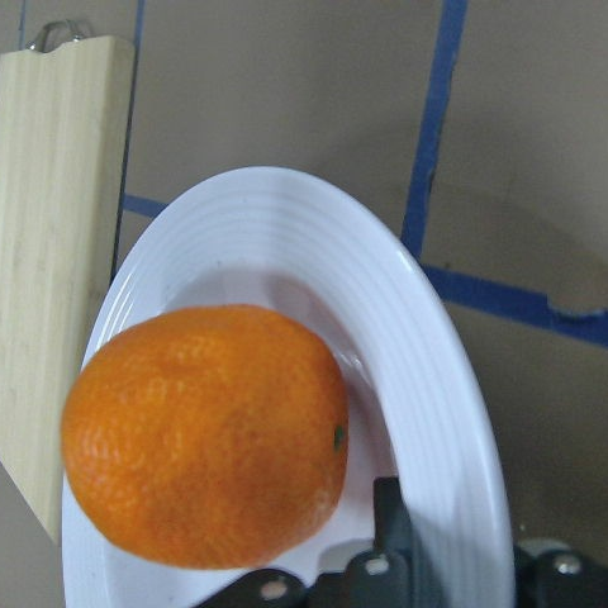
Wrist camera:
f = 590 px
The orange near column 205, row 421 appears at a camera distance of 151 mm.
Width-wise, the orange near column 205, row 421 comes in at 79 mm.
Measured from the camera, the plate near column 272, row 237 is 170 mm away.
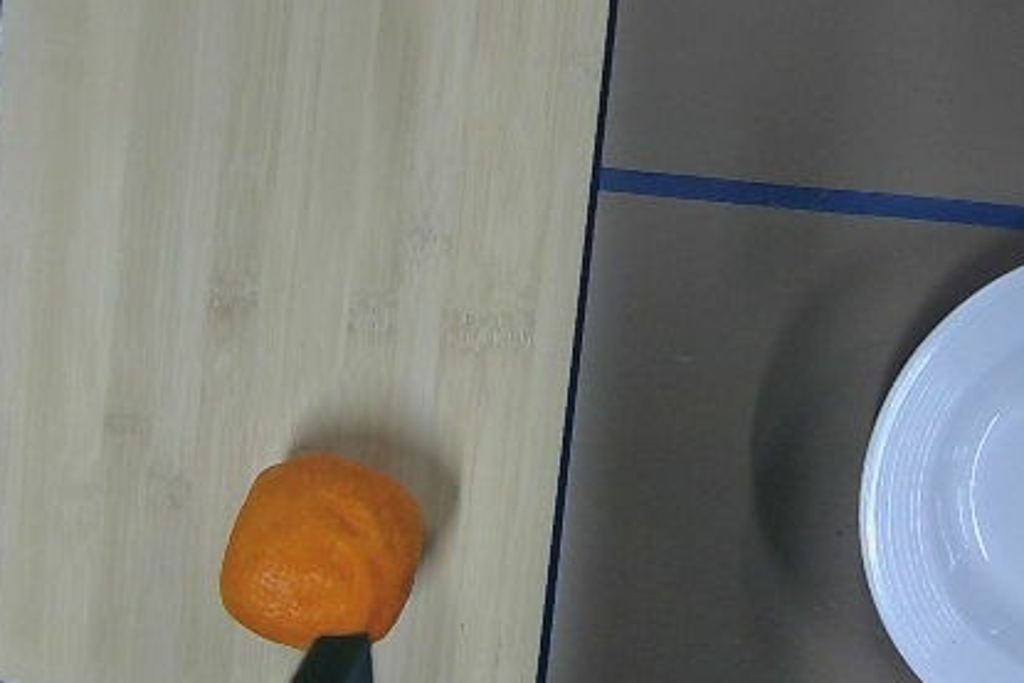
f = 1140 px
The bamboo cutting board near column 284, row 223 appears at a camera distance of 472 mm.
Measured from the camera, the orange near column 329, row 531 is 425 mm away.
